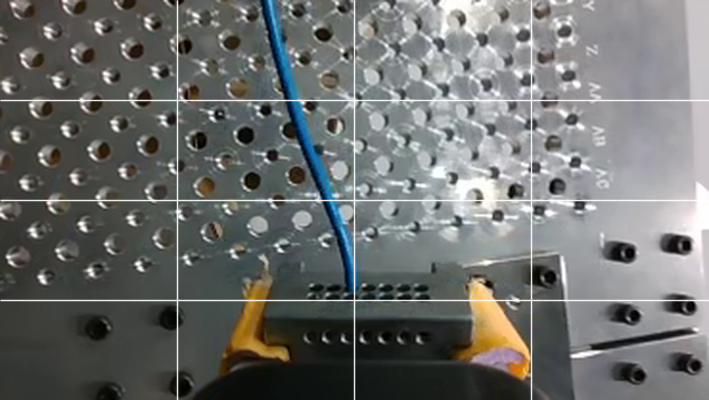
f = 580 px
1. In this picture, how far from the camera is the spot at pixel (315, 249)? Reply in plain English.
It's 26 centimeters away.
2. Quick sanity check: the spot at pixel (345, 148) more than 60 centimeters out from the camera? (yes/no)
No
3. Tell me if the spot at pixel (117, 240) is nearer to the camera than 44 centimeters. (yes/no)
Yes
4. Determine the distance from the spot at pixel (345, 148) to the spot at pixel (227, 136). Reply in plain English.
Around 5 centimeters, point to point.
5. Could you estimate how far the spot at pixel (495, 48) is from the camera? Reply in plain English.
That's 26 centimeters.
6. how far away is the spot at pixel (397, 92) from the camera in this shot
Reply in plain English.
That's 26 centimeters.
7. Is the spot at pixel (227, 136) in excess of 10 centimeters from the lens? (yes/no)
Yes
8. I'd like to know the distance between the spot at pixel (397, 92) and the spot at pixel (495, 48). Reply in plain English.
About 5 centimeters, straight-line.
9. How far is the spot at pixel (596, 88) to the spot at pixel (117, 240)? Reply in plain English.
About 23 centimeters.
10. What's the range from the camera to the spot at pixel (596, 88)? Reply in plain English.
The depth is 27 centimeters.
